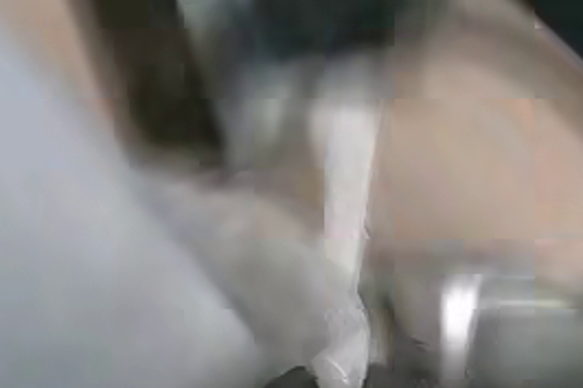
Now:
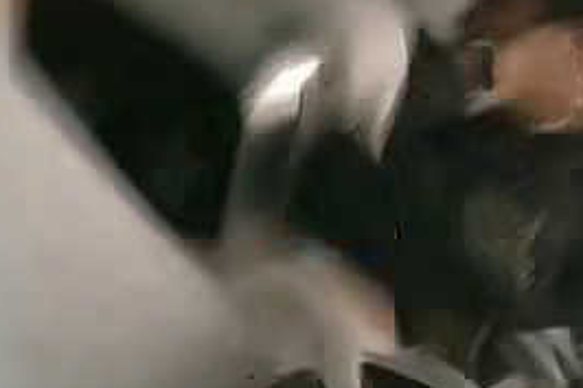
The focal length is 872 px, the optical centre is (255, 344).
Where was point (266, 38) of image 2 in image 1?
moved
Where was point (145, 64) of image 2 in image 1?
moved
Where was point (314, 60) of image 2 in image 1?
moved
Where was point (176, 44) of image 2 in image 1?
moved
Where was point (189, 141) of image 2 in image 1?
moved
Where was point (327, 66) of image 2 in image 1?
moved
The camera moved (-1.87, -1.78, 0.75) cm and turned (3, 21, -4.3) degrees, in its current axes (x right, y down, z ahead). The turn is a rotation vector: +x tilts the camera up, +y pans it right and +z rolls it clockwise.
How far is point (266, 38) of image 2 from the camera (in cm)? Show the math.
Match in image 1: it moved, so can't triangulate
Estimated depth ≈ 9.3 cm
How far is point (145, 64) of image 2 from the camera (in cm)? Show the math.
Match in image 1: it moved, so can't triangulate
Estimated depth ≈ 9.8 cm
